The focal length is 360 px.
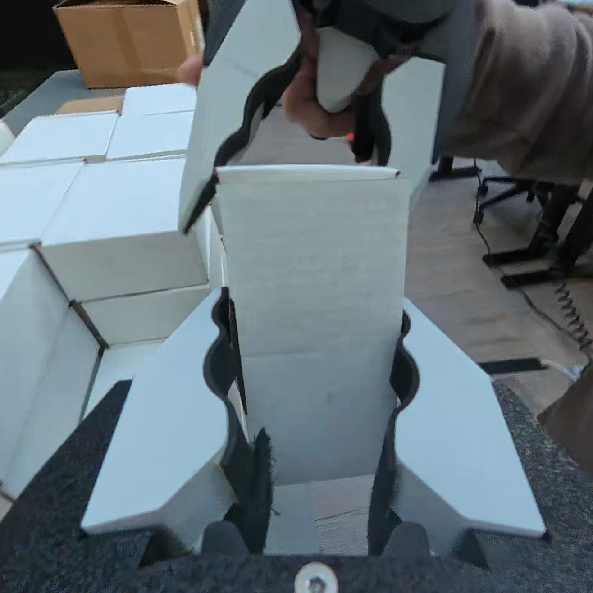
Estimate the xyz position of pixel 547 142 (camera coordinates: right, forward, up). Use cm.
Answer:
(17.9, 26.3, 10.7)

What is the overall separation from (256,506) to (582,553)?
0.086 meters

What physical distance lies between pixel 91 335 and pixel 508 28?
1.223 feet

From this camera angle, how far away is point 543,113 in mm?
246

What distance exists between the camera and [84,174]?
0.364 meters

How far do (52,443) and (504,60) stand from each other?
0.374m

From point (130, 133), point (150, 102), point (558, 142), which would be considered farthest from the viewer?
point (150, 102)

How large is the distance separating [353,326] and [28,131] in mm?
534

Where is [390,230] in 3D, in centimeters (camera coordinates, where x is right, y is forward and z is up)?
(2.7, 10.5, 1.8)

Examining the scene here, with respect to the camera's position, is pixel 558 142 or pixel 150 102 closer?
pixel 558 142

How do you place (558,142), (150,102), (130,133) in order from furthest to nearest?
(150,102) > (130,133) > (558,142)

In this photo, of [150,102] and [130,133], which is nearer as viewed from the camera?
[130,133]

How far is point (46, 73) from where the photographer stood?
17.582ft

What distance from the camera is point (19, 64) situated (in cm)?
524.7

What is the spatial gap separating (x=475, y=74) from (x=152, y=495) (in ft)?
0.907

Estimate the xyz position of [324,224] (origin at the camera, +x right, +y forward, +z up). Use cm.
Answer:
(0.8, 10.3, 1.9)

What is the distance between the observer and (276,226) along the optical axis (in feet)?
0.337

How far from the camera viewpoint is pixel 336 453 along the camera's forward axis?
12.3 centimetres

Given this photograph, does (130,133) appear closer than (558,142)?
No

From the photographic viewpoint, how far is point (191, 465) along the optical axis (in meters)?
0.068

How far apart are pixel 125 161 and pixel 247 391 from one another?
348 mm

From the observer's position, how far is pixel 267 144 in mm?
3362

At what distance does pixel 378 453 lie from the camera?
12.4 centimetres
